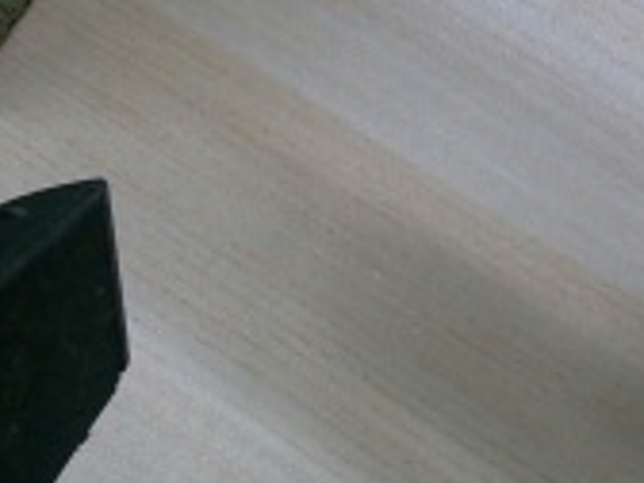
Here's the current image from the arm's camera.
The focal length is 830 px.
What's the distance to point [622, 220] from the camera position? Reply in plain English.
Its depth is about 13.3 cm.

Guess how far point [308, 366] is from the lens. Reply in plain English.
Its depth is about 14.1 cm.

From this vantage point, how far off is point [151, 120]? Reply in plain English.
The depth is 15.1 cm.

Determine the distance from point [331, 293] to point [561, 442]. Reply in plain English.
approx 4.4 cm

